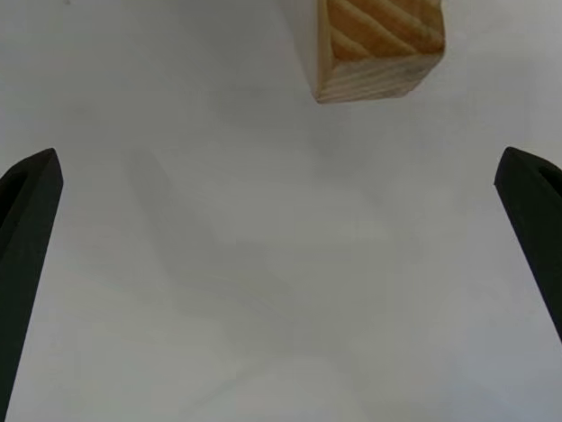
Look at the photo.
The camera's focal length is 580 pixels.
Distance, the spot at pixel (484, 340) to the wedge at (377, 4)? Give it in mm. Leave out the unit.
156
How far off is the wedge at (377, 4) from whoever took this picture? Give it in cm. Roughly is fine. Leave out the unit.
13
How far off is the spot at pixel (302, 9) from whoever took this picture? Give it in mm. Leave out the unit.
143
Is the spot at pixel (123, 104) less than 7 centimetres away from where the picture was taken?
No.
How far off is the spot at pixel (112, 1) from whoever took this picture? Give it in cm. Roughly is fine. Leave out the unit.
14
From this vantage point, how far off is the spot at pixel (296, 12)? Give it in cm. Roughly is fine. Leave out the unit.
14
